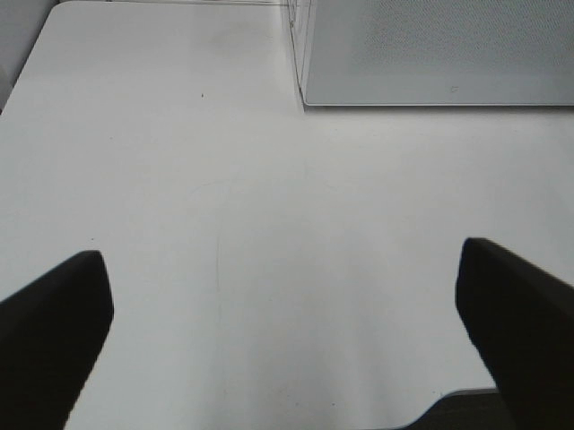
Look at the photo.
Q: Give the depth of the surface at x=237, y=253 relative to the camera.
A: 0.385 m
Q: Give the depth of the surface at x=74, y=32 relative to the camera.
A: 0.619 m
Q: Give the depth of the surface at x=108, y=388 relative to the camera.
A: 0.304 m
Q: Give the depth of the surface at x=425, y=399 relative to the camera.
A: 0.311 m
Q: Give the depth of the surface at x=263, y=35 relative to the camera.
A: 0.638 m
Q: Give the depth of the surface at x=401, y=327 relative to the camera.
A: 0.346 m
